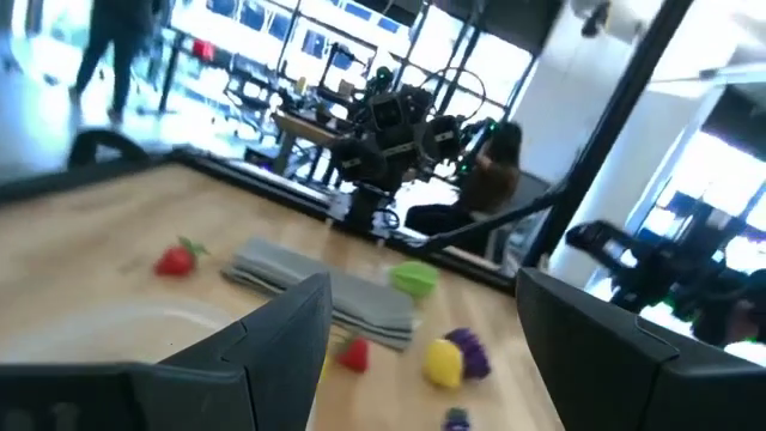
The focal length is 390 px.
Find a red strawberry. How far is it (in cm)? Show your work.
Location: (176, 263)
Opposite edges: (168, 275), (192, 243)
Apparent size = sqrt((192 - 168)^2 + (275 - 243)^2) = 40 px
Actual size: about 4.0 cm
Depth = focal length * actual size / apparent size = 390 * 4.0 / 40 = 39.0 cm
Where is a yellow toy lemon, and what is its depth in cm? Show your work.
Location: (443, 366)
Opposite edges: (441, 385), (446, 341)
Apparent size = sqrt((446 - 441)^2 + (385 - 341)^2) = 44 px
Actual size: about 4.6 cm
Depth = focal length * actual size / apparent size = 390 * 4.6 / 44 = 40.8 cm
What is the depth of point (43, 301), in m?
0.313
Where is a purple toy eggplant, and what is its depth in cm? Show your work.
Location: (461, 335)
Opposite edges: (457, 330), (480, 377)
Apparent size = sqrt((480 - 457)^2 + (377 - 330)^2) = 52 px
Actual size: about 5.9 cm
Depth = focal length * actual size / apparent size = 390 * 5.9 / 52 = 44.2 cm
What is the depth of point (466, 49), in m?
4.069
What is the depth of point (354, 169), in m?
0.594
